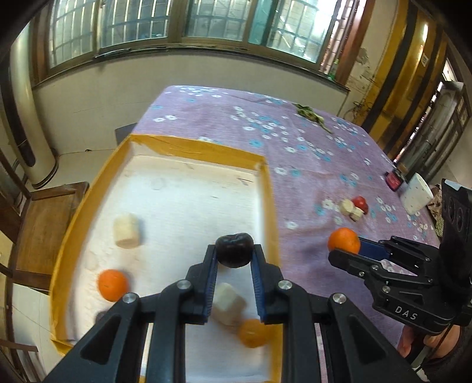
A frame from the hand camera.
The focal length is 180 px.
[request] Once the picture is given a quarter turn to the right, is the small orange fruit at 112,282 positioned lower or higher than the dark round fruit at 235,249?
[reply] higher
[request] Which edge should a side-to-side scan start from, right or left, if the dark round fruit at 235,249 is meant to come ahead of the small orange fruit at 112,282?
[reply] right
